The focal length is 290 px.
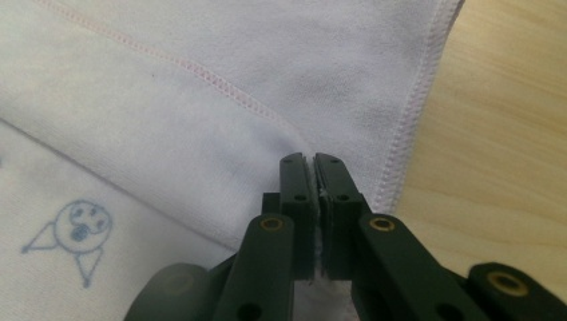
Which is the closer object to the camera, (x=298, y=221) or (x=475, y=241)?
(x=298, y=221)

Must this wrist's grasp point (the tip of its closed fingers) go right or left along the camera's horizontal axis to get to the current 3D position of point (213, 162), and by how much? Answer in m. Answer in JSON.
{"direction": "left", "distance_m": 0.034}

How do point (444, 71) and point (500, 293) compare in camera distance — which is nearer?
point (500, 293)

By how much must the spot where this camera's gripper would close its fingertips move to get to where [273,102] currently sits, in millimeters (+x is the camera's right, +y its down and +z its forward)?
(-13, -30, 7)

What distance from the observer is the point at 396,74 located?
124 mm

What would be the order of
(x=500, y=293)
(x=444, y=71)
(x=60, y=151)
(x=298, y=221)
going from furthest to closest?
(x=444, y=71)
(x=60, y=151)
(x=298, y=221)
(x=500, y=293)

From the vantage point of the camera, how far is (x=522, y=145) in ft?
0.43

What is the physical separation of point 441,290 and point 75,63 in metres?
0.16

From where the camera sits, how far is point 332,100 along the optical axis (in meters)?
0.12

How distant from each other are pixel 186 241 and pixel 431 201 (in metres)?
0.10

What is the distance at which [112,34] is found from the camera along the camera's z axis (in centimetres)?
14.0

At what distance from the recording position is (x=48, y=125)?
0.360 feet

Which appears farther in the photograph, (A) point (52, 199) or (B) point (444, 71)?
(B) point (444, 71)

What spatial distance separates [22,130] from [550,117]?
0.745 feet

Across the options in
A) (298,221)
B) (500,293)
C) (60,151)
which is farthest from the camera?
(60,151)

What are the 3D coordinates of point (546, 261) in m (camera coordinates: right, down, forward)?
(0.102, 0.039, 0.112)

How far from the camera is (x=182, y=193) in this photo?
0.10m

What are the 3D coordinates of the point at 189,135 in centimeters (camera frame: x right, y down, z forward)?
(-3.5, -0.9, 10.9)

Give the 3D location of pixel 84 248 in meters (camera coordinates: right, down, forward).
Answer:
(-0.062, 0.028, 0.091)

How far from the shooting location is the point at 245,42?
13.7cm

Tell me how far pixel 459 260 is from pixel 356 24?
0.372 ft

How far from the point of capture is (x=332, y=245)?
0.08m

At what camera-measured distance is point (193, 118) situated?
0.11 meters

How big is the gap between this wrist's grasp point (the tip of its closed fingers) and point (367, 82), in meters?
0.05

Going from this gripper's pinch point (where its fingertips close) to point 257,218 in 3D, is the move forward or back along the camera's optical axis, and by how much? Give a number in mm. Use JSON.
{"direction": "back", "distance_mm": 40}

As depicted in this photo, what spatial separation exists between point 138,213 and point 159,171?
1.5cm

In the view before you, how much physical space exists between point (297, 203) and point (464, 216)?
81 millimetres
